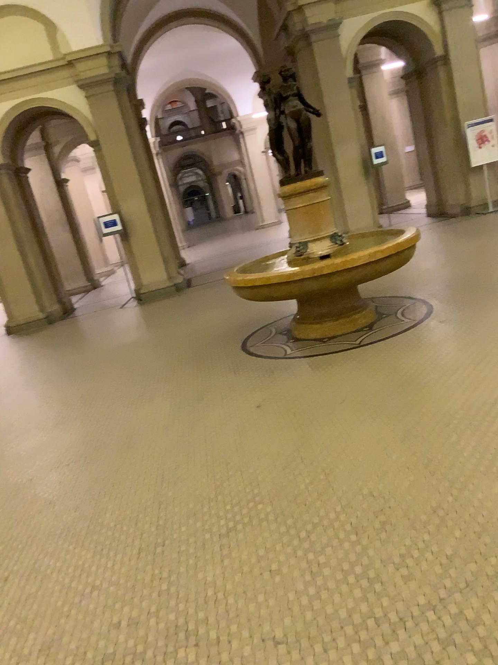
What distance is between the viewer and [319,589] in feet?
6.87

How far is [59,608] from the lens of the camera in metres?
2.39

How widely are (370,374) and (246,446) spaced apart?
1.23 meters

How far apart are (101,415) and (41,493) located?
117 centimetres

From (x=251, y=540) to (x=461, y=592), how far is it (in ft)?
3.04

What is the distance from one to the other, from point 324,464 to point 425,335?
209 cm

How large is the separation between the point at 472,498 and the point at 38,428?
11.9 ft

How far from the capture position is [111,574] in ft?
8.24

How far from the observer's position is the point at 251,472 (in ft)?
10.3

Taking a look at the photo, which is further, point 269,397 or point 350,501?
point 269,397

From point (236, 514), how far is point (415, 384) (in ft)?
5.50

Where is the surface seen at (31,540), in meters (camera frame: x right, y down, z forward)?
(-1.18, 1.17, 3.00)

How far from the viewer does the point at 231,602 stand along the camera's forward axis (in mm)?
2141

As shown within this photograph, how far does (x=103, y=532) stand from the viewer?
288 cm

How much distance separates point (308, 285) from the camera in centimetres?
470

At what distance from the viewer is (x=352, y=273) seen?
476cm

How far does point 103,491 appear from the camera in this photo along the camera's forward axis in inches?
133

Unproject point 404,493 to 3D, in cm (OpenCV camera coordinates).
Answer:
(73, 78, 257)

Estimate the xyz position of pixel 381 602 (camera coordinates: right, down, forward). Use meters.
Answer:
(0.48, 0.99, 1.96)
